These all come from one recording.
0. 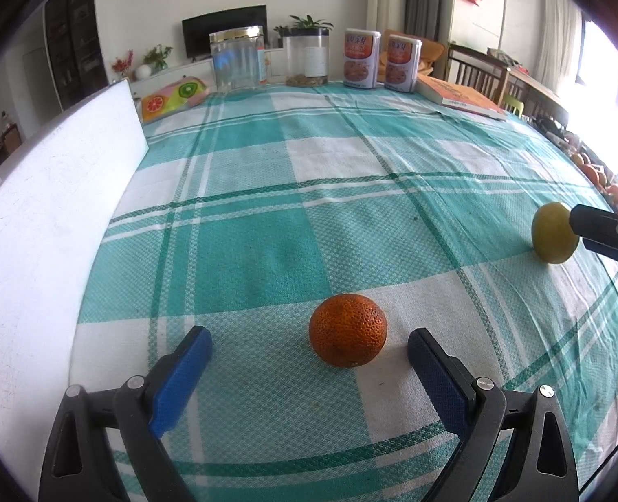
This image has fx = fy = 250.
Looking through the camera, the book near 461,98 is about 364 mm away.
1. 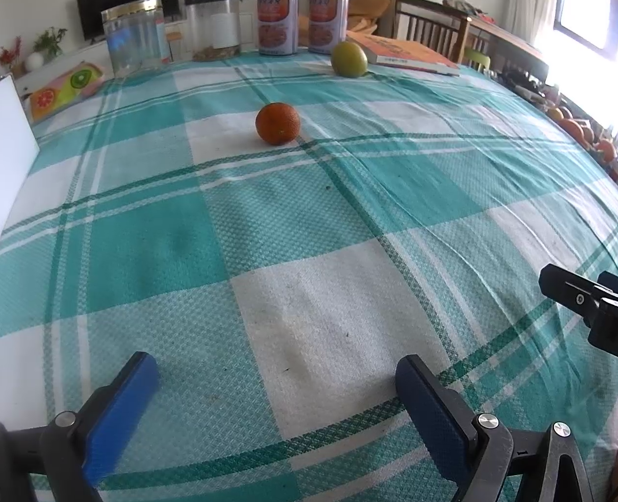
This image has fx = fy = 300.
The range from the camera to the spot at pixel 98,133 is 229 mm.
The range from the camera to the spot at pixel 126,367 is 87 mm.
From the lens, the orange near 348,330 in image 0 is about 90 mm away.
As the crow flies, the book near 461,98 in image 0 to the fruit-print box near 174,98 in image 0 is 527 mm.
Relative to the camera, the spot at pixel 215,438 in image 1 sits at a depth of 89 mm.
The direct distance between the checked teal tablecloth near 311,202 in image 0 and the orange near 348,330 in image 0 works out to 105 mm.
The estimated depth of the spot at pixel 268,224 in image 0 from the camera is 160 mm.
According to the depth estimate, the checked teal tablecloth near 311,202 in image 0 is 173 mm from the camera.
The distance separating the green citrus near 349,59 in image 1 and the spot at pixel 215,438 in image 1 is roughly 405 mm.
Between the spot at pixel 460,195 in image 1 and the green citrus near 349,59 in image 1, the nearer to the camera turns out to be the spot at pixel 460,195 in image 1.
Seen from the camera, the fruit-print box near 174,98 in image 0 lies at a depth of 313 mm.
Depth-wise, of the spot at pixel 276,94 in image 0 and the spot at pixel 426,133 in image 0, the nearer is the spot at pixel 426,133 in image 0.
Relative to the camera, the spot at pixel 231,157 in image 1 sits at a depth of 198 mm.
